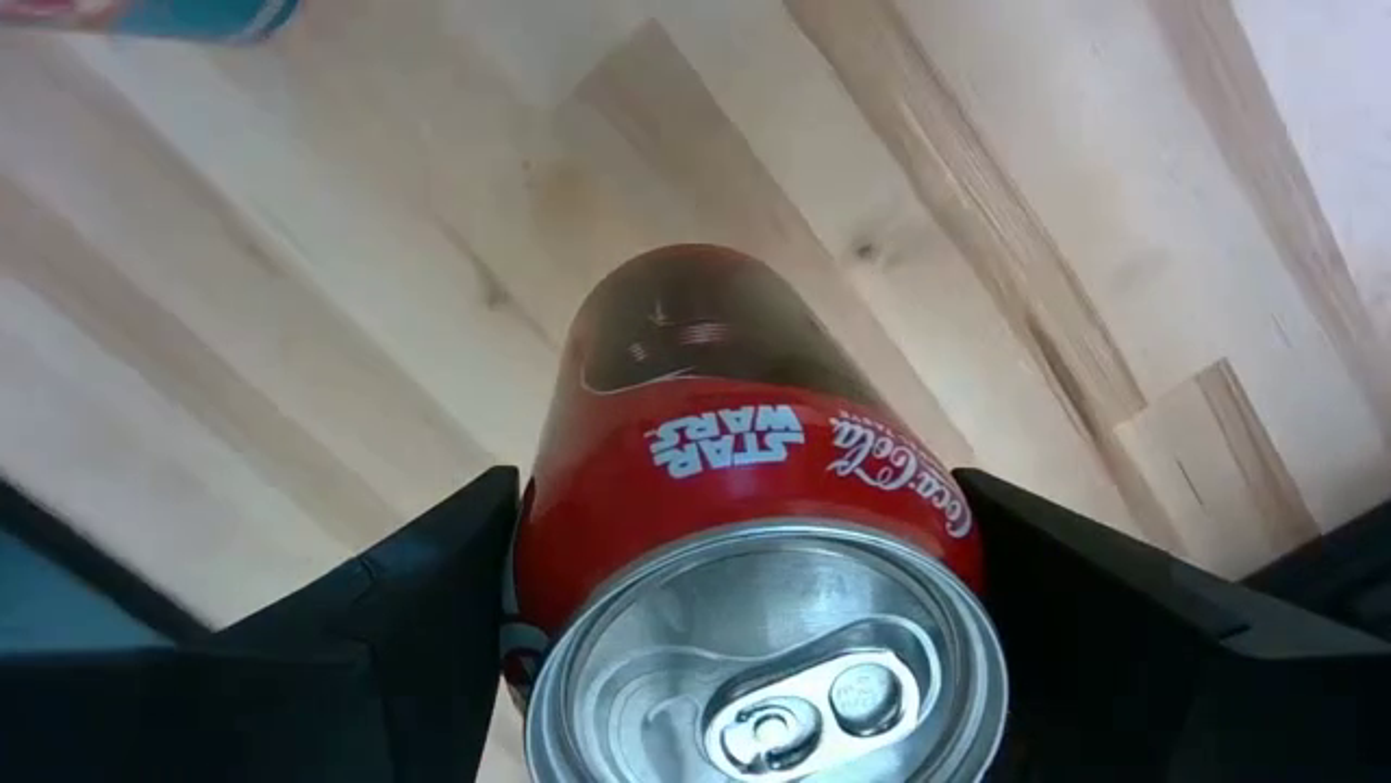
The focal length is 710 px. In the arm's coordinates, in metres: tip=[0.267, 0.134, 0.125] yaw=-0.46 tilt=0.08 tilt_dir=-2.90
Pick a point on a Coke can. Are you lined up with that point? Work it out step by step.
Coke can: pixel (750, 640)
Going straight down, the gripper lands at: (759, 504)
Offset right in the image ≈ -0.001 m
Offset up in the image ≈ 0.005 m, after correcting for the viewing angle (in raw pixels, the point is below the landing spot)
Image right, in the arm's axes = (cos(yaw), sin(yaw)) = (cos(-0.46), sin(-0.46)) = (0.896, -0.444)
Image up, in the arm's axes = (-sin(yaw), cos(yaw)) = (0.444, 0.896)
Move = offset right × image right + offset up × image up = -0.001 × (0.896, -0.444) + 0.005 × (0.444, 0.896) = (0.001, 0.005) m
Goal = tip + move = (0.267, 0.134) + (0.001, 0.005) = (0.268, 0.139) m
Distance to move = √(0.001² + 0.005²) = 0.005 m
Lined up (within 0.02 m)? 0.005 < 0.02, so yes
